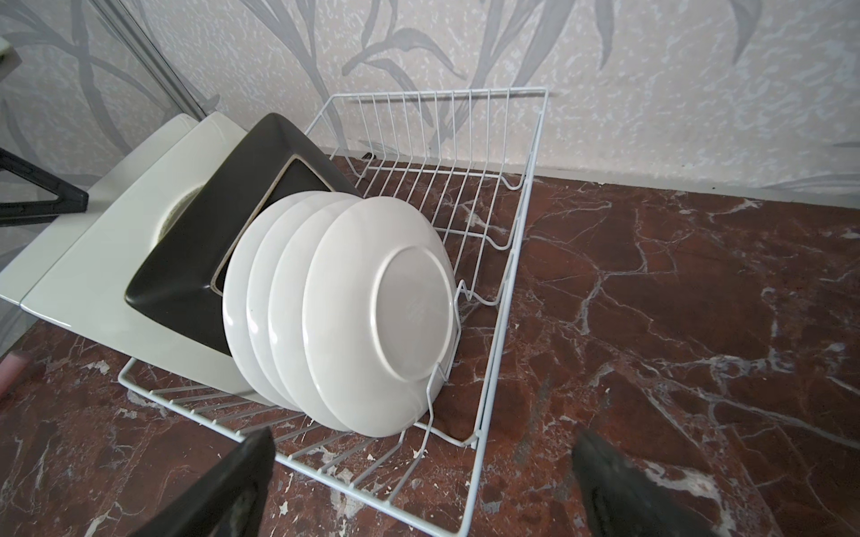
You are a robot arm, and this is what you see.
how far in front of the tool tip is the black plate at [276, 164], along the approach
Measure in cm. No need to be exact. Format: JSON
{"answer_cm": 22}
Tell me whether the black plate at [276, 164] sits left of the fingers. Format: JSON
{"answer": true}
